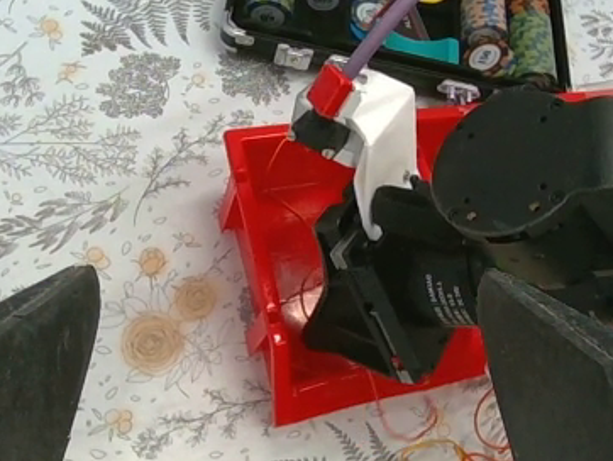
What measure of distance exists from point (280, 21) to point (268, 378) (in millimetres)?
277

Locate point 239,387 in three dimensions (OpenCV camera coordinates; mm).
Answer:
(-44, 102, 437)

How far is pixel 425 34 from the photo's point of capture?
570 mm

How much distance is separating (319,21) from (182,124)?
151mm

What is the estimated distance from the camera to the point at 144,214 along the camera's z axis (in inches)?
18.35

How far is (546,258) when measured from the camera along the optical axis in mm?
234

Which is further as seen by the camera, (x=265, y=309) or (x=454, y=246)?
(x=265, y=309)

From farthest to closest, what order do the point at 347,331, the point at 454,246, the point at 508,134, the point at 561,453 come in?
the point at 347,331 → the point at 454,246 → the point at 508,134 → the point at 561,453

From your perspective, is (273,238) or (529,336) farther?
(273,238)

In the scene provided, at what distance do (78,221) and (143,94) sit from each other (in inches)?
4.49

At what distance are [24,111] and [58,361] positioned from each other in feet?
1.312

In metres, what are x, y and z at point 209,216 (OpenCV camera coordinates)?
(-0.070, -0.011, 0.478)

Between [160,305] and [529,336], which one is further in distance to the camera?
[160,305]

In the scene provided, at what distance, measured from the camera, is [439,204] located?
23.7cm

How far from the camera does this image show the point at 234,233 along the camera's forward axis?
1.561ft

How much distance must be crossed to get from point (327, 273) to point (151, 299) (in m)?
0.153

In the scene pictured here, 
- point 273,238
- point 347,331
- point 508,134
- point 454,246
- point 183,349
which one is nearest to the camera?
point 508,134

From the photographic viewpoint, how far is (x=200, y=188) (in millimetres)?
484

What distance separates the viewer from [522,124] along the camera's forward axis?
0.749 ft

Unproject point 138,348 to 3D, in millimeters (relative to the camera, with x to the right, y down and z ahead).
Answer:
(-109, 76, 431)

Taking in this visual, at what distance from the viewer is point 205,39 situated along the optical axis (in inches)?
21.07

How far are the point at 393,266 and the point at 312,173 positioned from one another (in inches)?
6.91

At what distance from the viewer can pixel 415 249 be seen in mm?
314
